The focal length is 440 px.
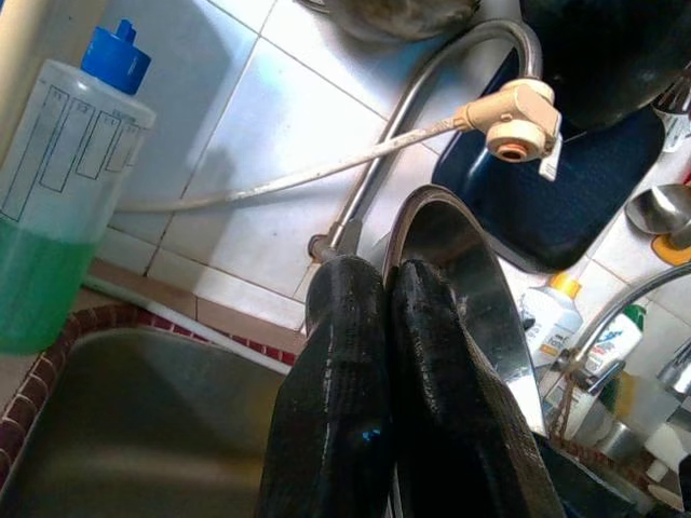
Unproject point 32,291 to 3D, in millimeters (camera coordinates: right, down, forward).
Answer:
(-184, 18, 249)

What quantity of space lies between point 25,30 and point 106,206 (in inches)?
3.70

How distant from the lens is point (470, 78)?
0.494 m

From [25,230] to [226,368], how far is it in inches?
8.81

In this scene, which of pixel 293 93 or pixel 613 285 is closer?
pixel 293 93

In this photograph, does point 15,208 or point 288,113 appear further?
point 288,113

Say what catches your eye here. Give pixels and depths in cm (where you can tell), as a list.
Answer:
- steel bowl (476, 292): 22.3 cm
- sink (130, 421)
- tap (517, 116): 30.7 cm

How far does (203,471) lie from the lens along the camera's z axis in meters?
0.431

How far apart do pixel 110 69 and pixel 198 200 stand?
0.203 m

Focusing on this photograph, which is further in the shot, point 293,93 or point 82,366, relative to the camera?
point 293,93

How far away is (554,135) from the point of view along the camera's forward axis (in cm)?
31.4

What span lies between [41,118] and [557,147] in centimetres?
33.5

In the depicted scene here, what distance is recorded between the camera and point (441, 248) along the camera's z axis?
0.207 metres

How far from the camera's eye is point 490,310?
0.226m

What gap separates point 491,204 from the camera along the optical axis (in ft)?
1.690

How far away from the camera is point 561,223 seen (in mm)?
555

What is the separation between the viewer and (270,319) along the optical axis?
1.673ft

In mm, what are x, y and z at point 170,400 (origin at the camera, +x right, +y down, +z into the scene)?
(-168, 131, 402)
